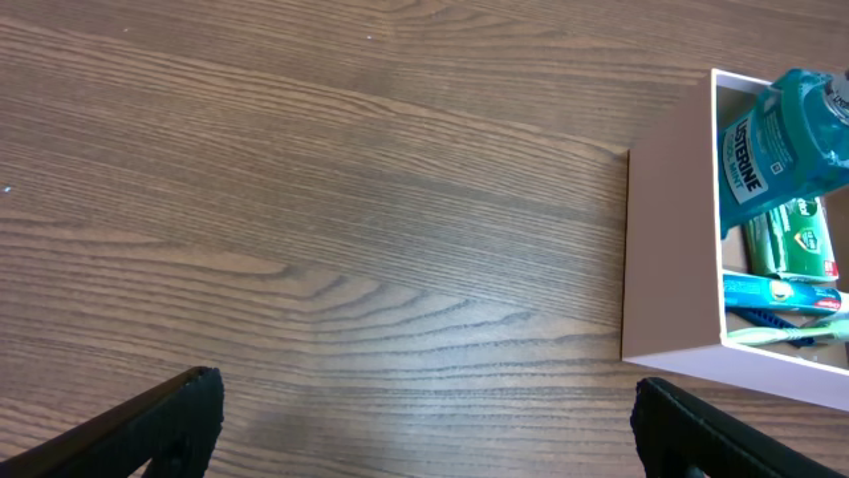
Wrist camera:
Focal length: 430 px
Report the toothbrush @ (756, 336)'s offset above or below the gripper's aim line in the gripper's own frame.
Down 13.9 centimetres.

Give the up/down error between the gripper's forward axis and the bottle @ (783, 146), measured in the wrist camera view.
Up 1.2 centimetres.

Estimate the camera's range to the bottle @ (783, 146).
24.6 centimetres.

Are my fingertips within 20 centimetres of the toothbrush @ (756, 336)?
No.

